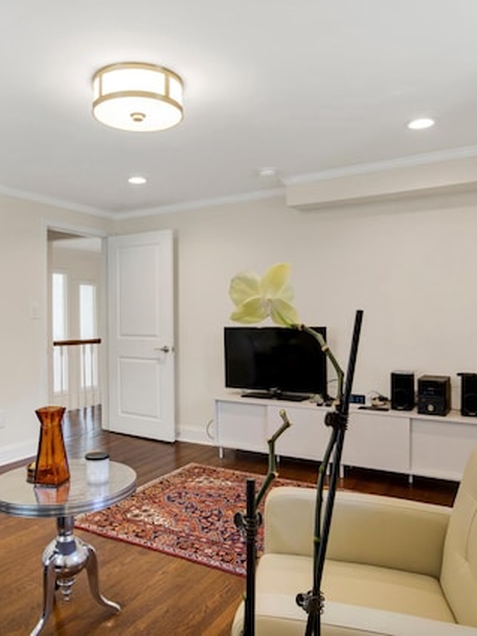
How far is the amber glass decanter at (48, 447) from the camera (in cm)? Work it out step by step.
Edges: (49, 405), (48, 487)
Actual size ≈ 33.7 cm
Size in the image = √((49 − 48)² + (487 − 405)²) = 82 px
Focal length ≈ 510 px
Distance from the camera = focal length × actual size ÷ size in the image = 510 × 33.7 ÷ 82 = 209.6 cm
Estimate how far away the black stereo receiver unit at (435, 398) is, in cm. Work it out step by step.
Edges: (433, 375), (433, 415)
Actual size ≈ 27.9 cm
Size in the image = 415 − 375 = 40 px
Distance from the camera = focal length × actual size ÷ size in the image = 510 × 27.9 ÷ 40 = 355.7 cm
